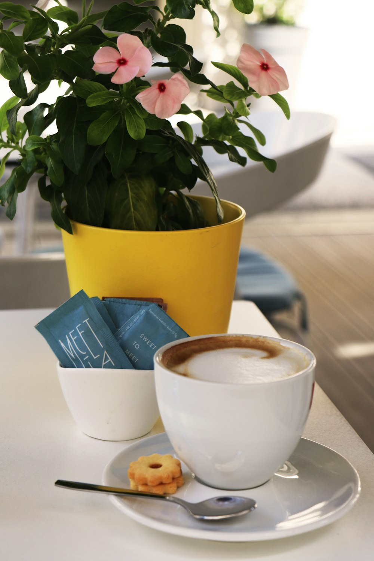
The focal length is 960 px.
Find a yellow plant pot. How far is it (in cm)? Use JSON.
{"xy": [163, 267], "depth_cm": 70.2}
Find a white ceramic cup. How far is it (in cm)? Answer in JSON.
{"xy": [234, 420], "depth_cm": 54.5}
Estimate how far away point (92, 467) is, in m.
0.64
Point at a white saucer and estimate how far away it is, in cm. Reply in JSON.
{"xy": [275, 500], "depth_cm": 56.5}
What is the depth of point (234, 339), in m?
0.61
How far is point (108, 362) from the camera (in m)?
0.66
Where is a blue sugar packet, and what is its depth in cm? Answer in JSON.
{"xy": [82, 336], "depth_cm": 66.0}
